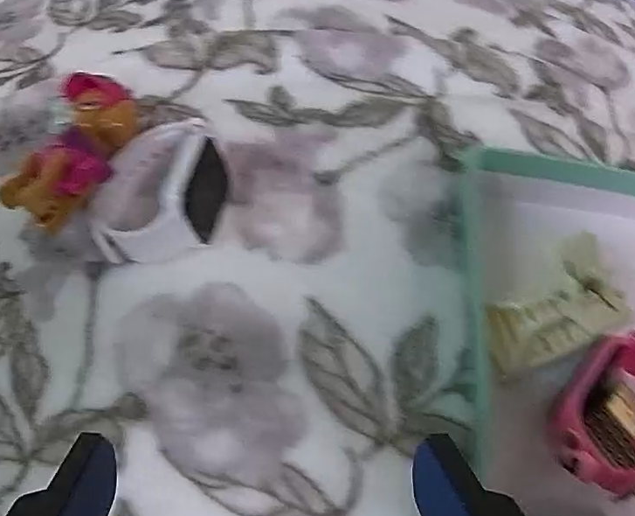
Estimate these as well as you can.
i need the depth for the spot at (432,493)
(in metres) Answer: 0.104 metres
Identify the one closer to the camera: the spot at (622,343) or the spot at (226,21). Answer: the spot at (622,343)
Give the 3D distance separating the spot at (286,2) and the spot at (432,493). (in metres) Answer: 0.274 metres
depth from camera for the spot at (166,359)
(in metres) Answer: 0.188 metres
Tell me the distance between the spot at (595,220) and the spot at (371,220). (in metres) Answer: 0.111 metres
